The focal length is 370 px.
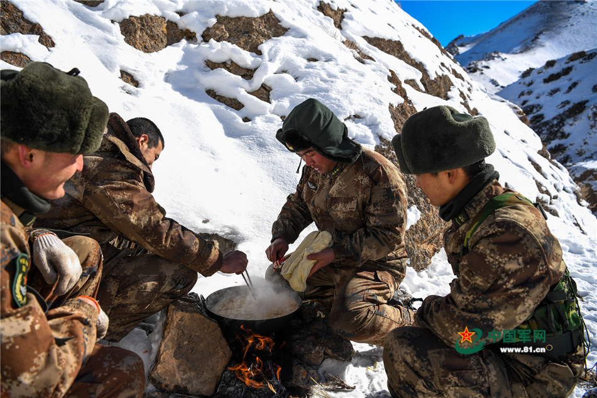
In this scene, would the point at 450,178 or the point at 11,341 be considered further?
the point at 450,178

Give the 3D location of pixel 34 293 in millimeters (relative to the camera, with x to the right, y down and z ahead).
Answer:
(-1117, 402, 1574)

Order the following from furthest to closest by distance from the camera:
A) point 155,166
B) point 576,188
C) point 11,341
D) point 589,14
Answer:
point 589,14 → point 576,188 → point 155,166 → point 11,341

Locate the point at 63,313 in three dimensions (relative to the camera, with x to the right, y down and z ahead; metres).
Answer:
(-0.99, 0.48, 1.57)

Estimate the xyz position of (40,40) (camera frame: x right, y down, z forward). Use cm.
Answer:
(-348, -214, 502)

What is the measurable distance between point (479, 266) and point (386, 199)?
109 centimetres

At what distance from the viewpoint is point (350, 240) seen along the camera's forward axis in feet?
9.50

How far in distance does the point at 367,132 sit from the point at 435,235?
5.84ft

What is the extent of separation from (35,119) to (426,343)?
213 centimetres

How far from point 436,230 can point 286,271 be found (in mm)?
2792

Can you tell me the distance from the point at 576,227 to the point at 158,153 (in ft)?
25.9

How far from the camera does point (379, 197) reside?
2854mm

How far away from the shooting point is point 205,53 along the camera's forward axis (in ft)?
21.4

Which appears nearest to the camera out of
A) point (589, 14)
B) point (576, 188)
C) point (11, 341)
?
point (11, 341)

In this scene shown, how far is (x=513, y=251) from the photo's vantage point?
1.73 meters

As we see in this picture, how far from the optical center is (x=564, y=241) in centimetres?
623

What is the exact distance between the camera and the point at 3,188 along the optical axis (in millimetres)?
1442

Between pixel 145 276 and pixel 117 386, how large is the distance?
0.77 meters

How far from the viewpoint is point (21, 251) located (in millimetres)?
1459

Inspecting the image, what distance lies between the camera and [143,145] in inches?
111

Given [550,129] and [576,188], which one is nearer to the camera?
[576,188]

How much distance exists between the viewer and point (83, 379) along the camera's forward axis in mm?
1705

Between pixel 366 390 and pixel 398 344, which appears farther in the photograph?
pixel 366 390
